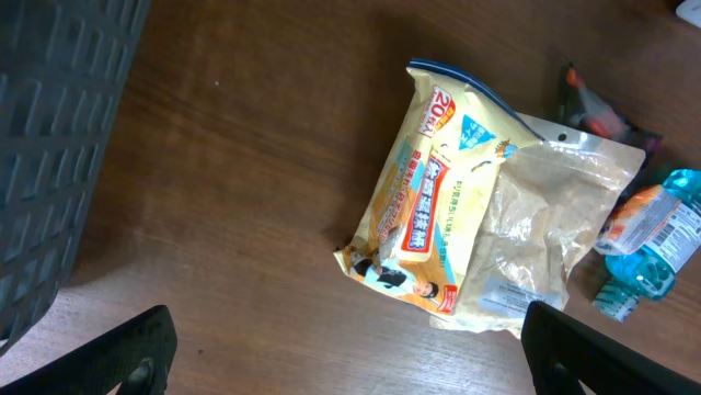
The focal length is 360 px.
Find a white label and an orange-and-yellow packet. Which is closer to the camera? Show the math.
White label: pixel (505, 300), depth ~ 35.0 cm
Orange-and-yellow packet: pixel (463, 132), depth ~ 29.6 cm
Comparison: 29.6 < 35.0
Closer to the camera: orange-and-yellow packet
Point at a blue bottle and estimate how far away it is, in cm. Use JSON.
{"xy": [648, 241], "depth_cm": 36.6}
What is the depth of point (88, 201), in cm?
29.8
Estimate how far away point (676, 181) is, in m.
0.380
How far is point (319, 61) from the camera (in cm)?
31.8
